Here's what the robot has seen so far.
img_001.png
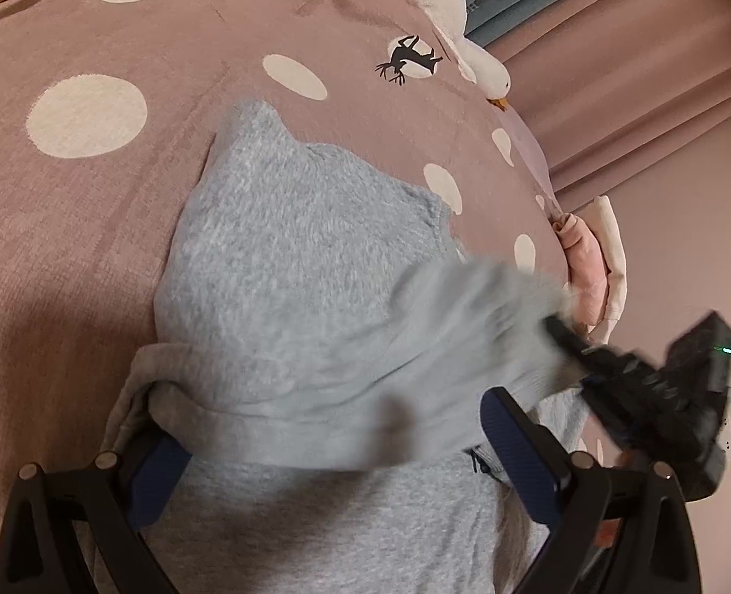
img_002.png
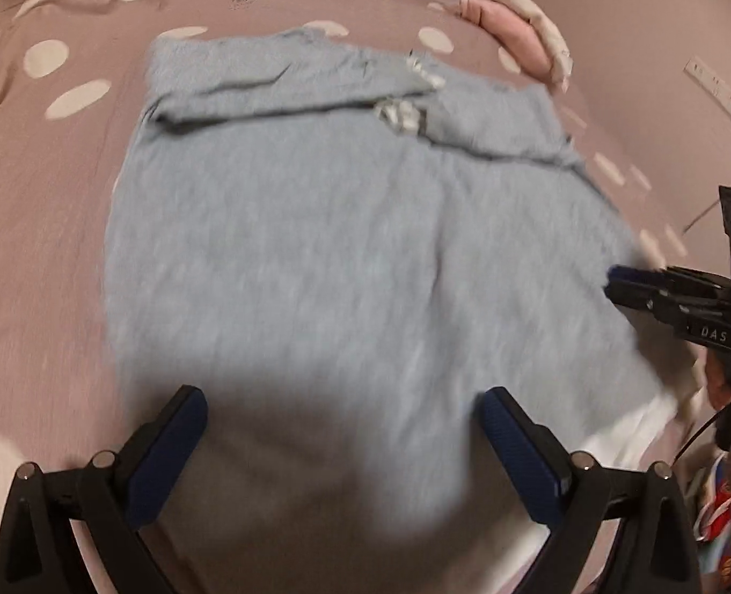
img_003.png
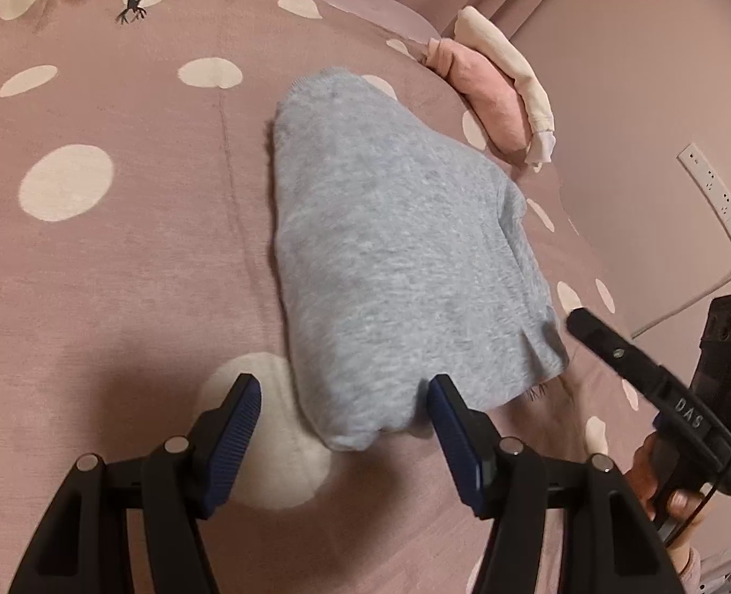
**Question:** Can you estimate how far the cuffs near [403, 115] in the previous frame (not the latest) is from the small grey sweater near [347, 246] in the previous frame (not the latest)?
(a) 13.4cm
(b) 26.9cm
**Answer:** a

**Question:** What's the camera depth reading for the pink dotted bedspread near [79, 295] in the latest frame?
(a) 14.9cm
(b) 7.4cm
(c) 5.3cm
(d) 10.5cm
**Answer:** d

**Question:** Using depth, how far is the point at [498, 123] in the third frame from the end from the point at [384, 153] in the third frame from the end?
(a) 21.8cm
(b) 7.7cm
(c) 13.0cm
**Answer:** a

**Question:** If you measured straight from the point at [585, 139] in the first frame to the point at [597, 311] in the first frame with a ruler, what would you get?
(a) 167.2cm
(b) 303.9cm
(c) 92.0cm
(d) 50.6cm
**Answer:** c

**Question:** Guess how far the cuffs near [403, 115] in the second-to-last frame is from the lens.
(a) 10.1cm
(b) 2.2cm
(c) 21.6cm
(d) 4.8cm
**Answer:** c

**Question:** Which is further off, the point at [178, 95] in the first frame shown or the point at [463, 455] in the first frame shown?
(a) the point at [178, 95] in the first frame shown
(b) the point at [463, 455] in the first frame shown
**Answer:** b

